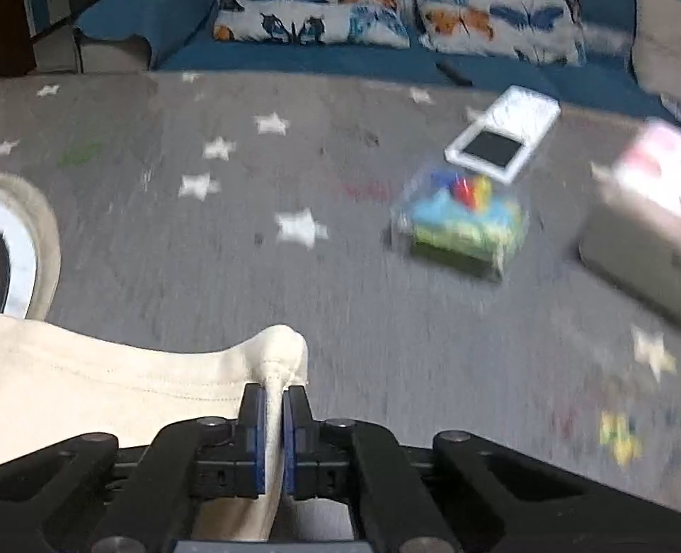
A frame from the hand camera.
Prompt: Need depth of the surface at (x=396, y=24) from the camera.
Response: Approx. 151.4 cm.

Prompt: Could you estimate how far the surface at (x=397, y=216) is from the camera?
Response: Approx. 26.5 cm.

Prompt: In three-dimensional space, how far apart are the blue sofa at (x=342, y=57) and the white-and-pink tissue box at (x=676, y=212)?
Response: Approx. 130.8 cm.

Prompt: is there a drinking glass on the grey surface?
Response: No, I don't see a drinking glass there.

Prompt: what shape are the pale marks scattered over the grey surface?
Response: five-pointed stars

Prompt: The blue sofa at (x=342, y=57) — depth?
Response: Approx. 138.5 cm.

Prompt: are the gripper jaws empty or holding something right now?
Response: They're closed on a piece of cream fabric.

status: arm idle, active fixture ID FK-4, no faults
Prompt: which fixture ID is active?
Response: FK-4

